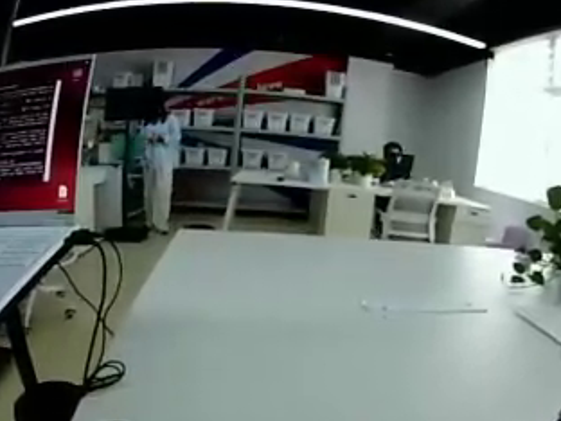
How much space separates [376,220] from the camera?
3.396 m

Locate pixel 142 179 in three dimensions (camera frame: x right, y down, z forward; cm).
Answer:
(-172.2, -43.6, 456.5)

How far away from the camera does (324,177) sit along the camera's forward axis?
11.341 feet

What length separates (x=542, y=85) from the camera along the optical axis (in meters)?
3.326

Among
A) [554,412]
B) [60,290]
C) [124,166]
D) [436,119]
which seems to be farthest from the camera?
[436,119]

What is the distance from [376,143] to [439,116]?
1.149 m

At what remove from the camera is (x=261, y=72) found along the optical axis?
233.28 inches

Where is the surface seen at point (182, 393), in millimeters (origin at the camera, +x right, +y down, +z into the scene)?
(-126, 221, 422)

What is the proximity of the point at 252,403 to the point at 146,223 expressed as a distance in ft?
14.735

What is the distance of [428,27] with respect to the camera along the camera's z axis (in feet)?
14.180

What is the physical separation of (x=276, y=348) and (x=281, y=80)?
232.31 inches

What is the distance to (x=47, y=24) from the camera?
4758 millimetres

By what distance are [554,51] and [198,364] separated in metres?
4.490

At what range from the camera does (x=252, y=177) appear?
11.597 ft

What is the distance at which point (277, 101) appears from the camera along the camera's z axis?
590.8 centimetres

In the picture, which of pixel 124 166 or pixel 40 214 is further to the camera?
pixel 124 166

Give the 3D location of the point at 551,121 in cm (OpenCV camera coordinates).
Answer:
(275.9, -106.3, 316.5)

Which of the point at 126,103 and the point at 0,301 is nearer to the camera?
the point at 0,301

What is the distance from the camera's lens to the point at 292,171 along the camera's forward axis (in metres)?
3.659

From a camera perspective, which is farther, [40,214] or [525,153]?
[525,153]

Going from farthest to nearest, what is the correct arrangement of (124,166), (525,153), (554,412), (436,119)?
(436,119), (124,166), (525,153), (554,412)

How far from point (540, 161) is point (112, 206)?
15.418ft

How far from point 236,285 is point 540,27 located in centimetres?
448.3
